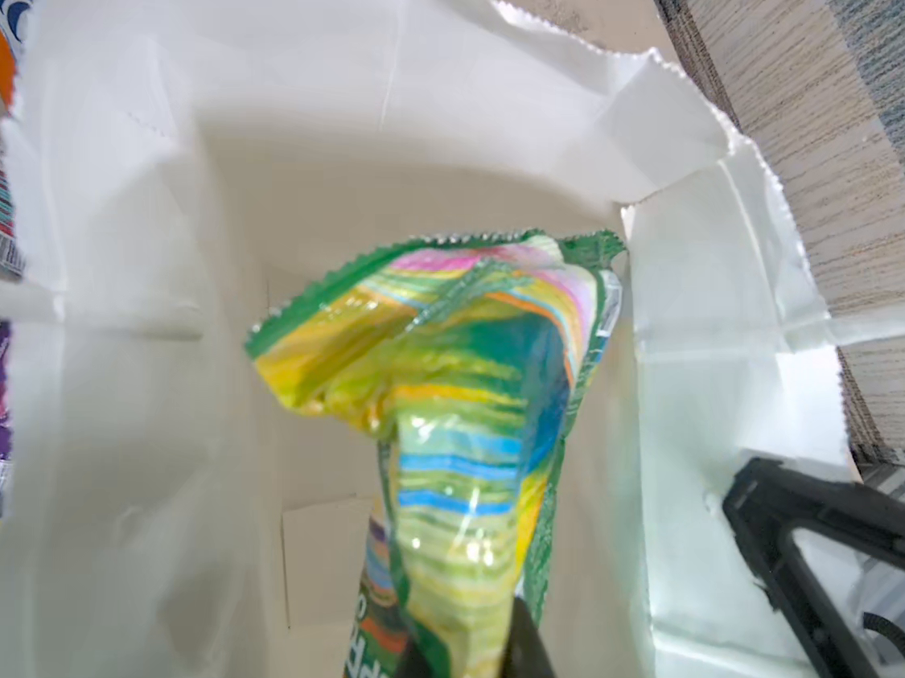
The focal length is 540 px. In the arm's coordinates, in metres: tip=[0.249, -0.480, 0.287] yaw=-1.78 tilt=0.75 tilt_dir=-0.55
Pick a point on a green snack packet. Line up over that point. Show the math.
Green snack packet: pixel (458, 330)
Spot straight below the gripper: (341, 504)
Error right in the picture ≈ -0.010 m (measured parallel to the ground, though from here the point appears right of the landing spot)
Error up in the picture ≈ 0.045 m
Picture right, in the arm's axes = (cos(yaw), sin(yaw)) = (cos(-1.78), sin(-1.78)) = (-0.208, -0.978)
Picture up, in the arm's axes = (-sin(yaw), cos(yaw)) = (0.978, -0.208)
Move = error right × picture right + error up × picture up = -0.010 × (-0.208, -0.978) + 0.045 × (0.978, -0.208) = (0.046, 0.000) m
Goal = tip + move = (0.249, -0.480) + (0.046, 0.000) = (0.295, -0.480) m
Distance to move = √(0.046² + 0.000²) = 0.046 m
Already lined up (within 0.02 m)? 0.046 ≥ 0.02, so no
